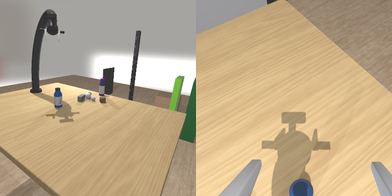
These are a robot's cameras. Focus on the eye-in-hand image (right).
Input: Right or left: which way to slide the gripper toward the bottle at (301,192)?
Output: Left
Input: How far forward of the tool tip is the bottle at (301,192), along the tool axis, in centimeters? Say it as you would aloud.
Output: Nineteen centimetres
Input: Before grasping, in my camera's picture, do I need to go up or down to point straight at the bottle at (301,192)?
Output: Down
